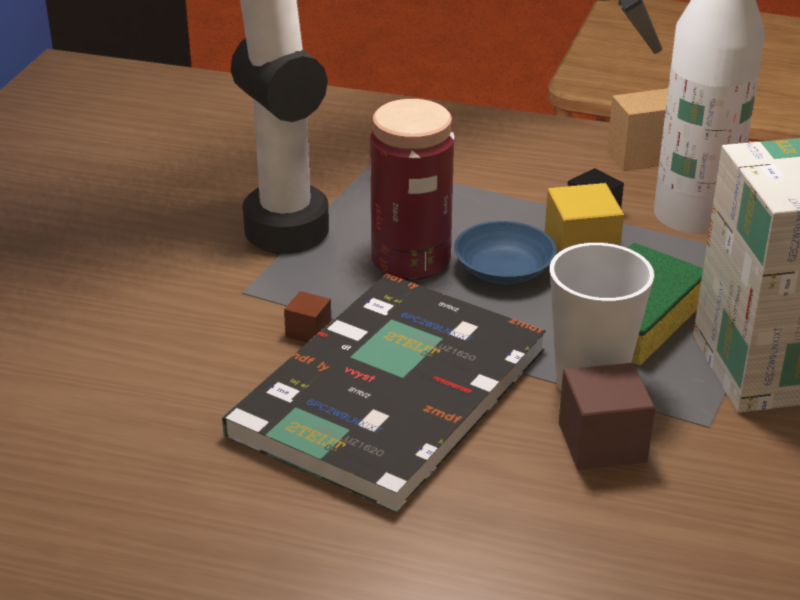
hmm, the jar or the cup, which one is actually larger The jar
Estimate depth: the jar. About 1.177 m
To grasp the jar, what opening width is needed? About 0.069 m
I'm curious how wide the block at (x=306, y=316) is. About 0.037 m
